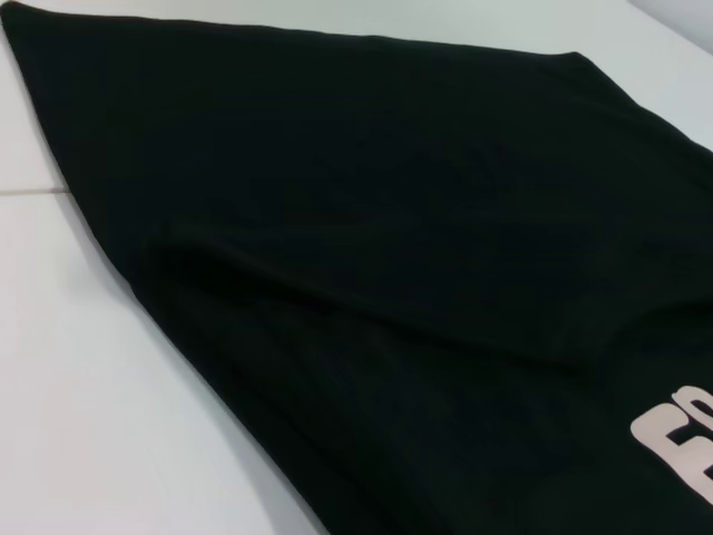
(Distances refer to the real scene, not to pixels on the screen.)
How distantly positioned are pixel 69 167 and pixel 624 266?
30.4cm

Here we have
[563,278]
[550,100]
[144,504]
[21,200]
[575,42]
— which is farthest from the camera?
[575,42]

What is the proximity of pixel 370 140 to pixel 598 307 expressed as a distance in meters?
0.167

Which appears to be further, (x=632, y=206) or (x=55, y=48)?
(x=632, y=206)

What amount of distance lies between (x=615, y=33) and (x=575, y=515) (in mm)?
731

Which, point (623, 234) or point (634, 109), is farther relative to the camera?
point (634, 109)

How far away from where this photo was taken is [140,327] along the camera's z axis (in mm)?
258

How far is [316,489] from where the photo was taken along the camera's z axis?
22.7cm

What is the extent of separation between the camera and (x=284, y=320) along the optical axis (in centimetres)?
27.4

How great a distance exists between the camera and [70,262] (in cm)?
27.2

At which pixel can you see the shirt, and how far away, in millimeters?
[389, 256], 335 millimeters

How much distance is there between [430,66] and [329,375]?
36.6cm

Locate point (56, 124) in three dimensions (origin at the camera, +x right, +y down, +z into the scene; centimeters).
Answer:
(-14.3, -7.2, 33.5)

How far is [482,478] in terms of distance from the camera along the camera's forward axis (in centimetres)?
24.6

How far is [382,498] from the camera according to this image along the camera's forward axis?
0.226 meters

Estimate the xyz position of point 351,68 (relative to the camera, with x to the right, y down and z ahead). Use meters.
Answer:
(0.002, -0.149, 0.499)

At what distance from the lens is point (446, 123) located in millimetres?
477

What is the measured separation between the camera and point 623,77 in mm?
701
